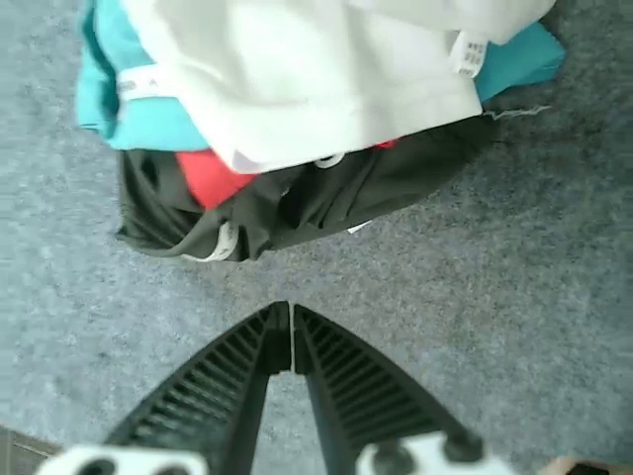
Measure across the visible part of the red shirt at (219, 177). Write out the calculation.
Real size ≈ 1.7 cm
Edges: (199, 151), (233, 195)
Size in the image = √((233 - 199)² + (195 - 151)²) = 56 px
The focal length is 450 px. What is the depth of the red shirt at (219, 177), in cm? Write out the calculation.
Distance from the camera = focal length · real size / size in the image = 450 · 1.7 / 56 = 13.7 cm
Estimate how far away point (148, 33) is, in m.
0.105
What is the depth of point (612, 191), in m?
0.198
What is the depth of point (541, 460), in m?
0.217
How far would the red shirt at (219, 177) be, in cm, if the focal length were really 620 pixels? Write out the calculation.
Distance from the camera = focal length · real size / size in the image = 620 · 1.7 / 56 = 18.8 cm
